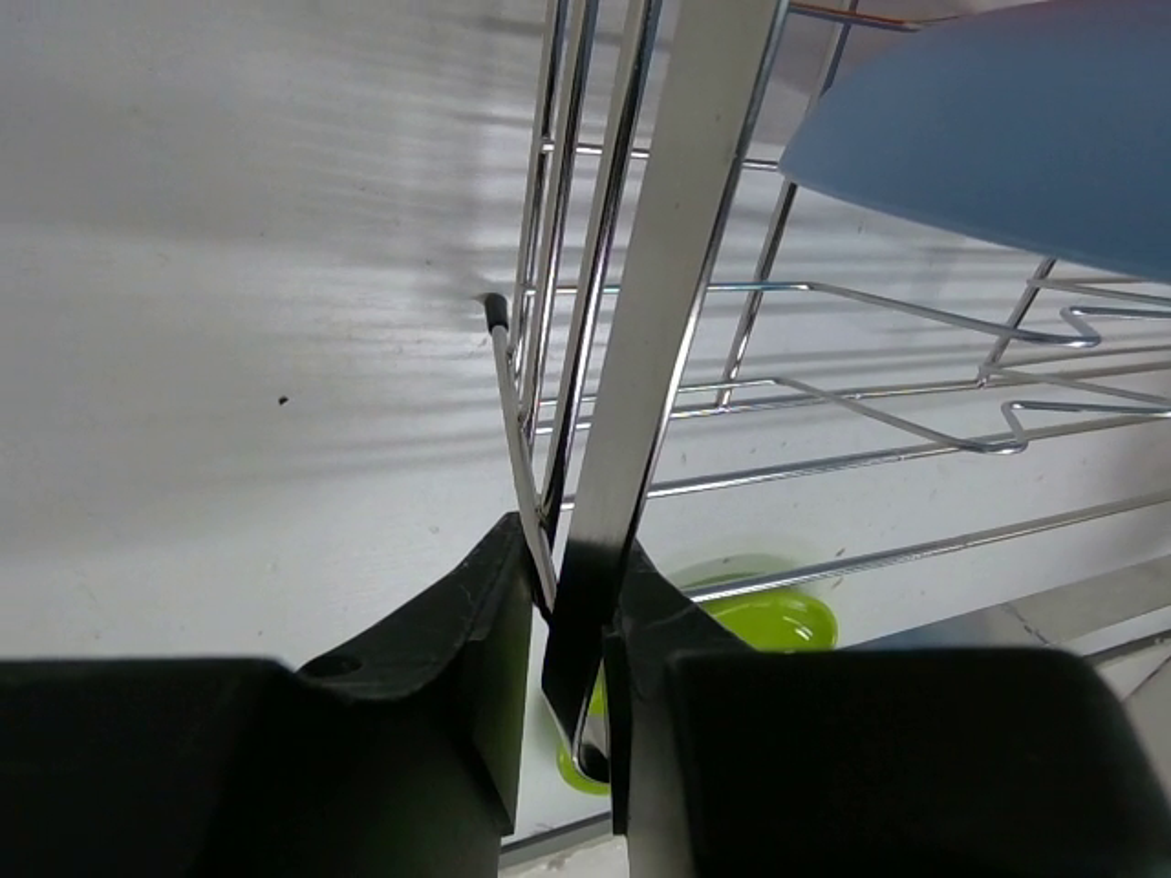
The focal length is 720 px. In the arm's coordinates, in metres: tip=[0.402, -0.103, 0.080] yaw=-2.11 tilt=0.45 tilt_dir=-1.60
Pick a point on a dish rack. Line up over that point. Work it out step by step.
Dish rack: pixel (668, 238)
Where the gripper would land: (475, 369)
Offset right in the image ≈ 0.002 m
Offset up in the image ≈ 0.074 m
Image right, in the arm's axes = (cos(yaw), sin(yaw)) = (cos(-2.11), sin(-2.11)) = (-0.513, -0.858)
Image up, in the arm's axes = (-sin(yaw), cos(yaw)) = (0.858, -0.513)
Move = offset right × image right + offset up × image up = 0.002 × (-0.513, -0.858) + 0.074 × (0.858, -0.513) = (0.062, -0.040) m
Goal = tip + move = (0.402, -0.103) + (0.062, -0.040) = (0.464, -0.143) m
Length of the move = √(0.062² + (-0.040)²) = 0.074 m
Lined up to begin with (within 0.02 m)? 0.074 ≥ 0.02, so no
